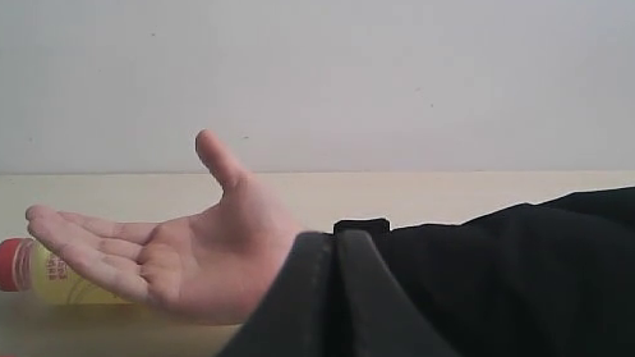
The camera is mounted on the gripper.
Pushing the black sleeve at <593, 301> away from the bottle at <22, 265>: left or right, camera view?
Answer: Right
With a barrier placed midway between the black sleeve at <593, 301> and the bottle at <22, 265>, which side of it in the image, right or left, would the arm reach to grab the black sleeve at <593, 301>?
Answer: Right
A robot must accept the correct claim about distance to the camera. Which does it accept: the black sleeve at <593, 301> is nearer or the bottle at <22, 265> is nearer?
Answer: The black sleeve is nearer
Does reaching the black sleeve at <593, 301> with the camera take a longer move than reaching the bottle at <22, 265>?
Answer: No
